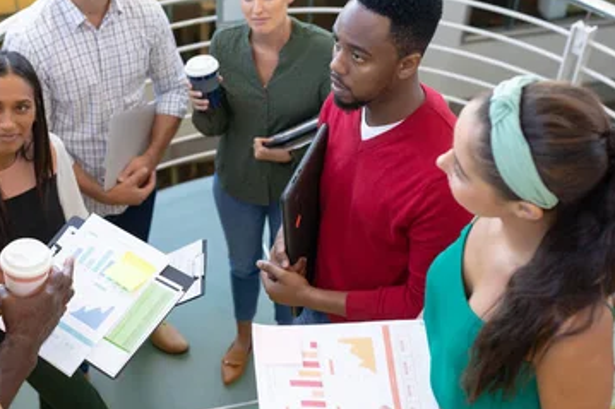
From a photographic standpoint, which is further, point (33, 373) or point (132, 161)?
point (132, 161)

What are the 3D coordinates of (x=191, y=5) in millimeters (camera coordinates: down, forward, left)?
(-2130, 8386, 1246)

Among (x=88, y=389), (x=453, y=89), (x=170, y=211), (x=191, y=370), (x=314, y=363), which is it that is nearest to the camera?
(x=314, y=363)

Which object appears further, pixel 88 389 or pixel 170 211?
pixel 170 211

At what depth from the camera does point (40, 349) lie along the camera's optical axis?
175 cm

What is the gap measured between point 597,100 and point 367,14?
2.15 ft

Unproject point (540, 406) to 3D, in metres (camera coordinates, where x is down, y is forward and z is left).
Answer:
(0.38, 1.56, -0.44)

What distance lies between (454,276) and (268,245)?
1552 mm

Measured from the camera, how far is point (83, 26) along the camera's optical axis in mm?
2443

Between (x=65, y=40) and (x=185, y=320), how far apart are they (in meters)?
1.46

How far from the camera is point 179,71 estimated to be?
281 cm

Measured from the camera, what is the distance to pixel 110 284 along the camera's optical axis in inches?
77.6

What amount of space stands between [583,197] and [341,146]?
832 millimetres

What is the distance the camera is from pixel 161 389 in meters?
3.11

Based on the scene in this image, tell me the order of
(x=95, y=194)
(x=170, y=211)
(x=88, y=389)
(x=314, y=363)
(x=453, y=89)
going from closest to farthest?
(x=314, y=363) < (x=88, y=389) < (x=95, y=194) < (x=170, y=211) < (x=453, y=89)

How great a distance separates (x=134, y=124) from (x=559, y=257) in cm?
165

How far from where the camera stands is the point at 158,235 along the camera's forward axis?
12.7 ft

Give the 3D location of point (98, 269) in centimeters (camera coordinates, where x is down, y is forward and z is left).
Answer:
(17, 199, 53)

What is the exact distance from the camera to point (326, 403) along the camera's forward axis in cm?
171

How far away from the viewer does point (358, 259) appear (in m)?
2.15

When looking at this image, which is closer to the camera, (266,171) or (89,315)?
(89,315)

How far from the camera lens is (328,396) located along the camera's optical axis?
1724 millimetres

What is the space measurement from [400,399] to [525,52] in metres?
7.12
